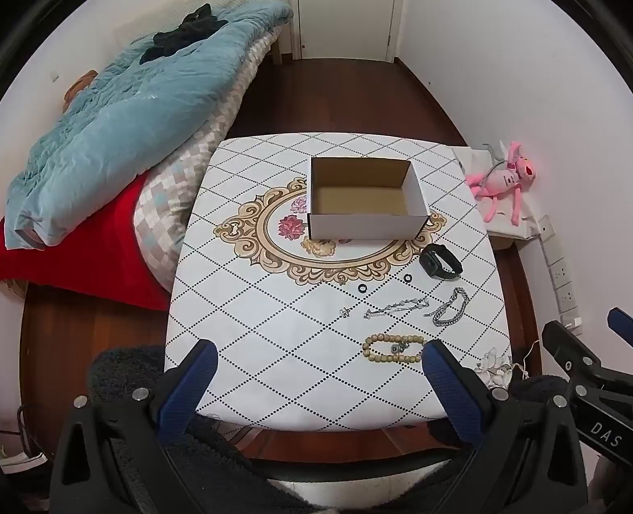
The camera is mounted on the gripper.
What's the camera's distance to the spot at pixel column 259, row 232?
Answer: 400 millimetres
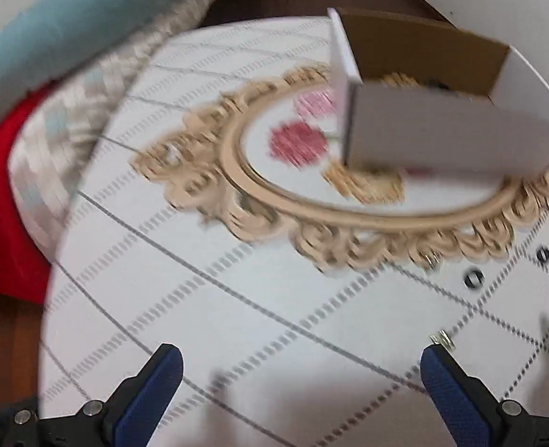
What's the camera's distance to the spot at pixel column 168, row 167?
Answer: 210 millimetres
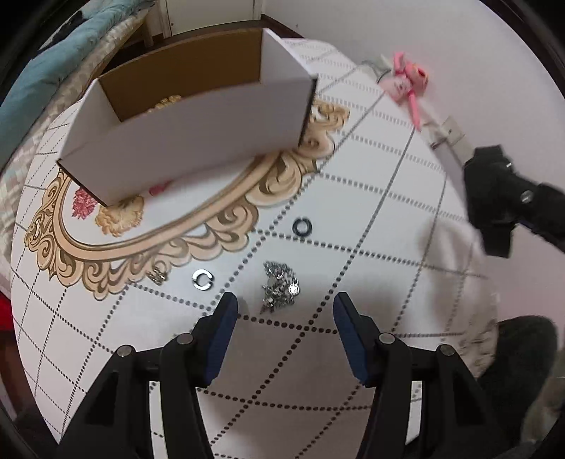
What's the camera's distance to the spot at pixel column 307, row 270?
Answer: 139 millimetres
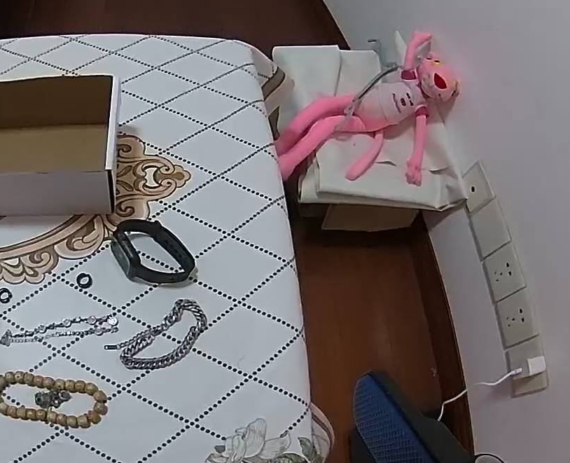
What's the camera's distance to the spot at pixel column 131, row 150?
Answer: 419 millimetres
